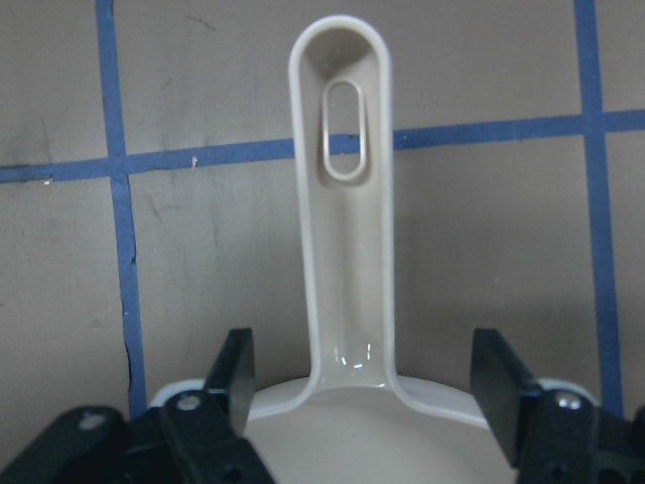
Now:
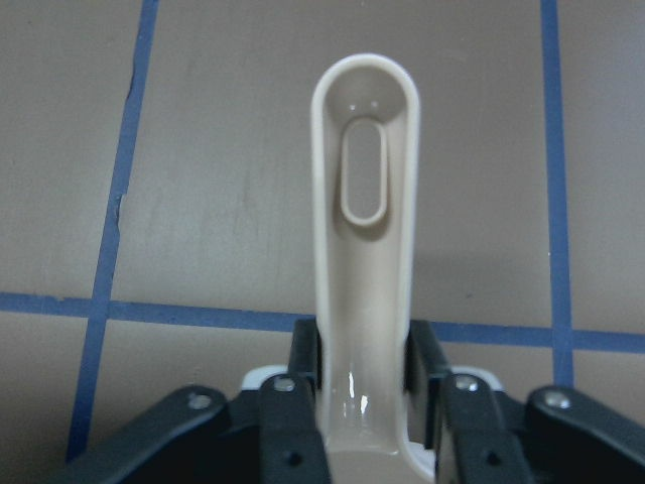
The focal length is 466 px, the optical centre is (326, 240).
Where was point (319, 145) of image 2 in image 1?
moved
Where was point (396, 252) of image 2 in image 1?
moved
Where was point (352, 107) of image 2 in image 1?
moved
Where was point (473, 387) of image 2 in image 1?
on the gripper
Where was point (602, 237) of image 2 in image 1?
out of view
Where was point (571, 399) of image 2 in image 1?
on the gripper
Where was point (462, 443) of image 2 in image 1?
on the gripper
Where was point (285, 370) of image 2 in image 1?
on the gripper
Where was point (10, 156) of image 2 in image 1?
out of view
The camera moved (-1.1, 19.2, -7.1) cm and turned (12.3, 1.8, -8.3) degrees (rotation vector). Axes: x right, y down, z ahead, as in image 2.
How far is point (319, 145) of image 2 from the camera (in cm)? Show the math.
Match in image 1: it moved, so can't triangulate
Depth by eye ≈ 14.9 cm
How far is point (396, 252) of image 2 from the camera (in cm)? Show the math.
Match in image 1: it moved, so can't triangulate
Depth by eye ≈ 16.5 cm
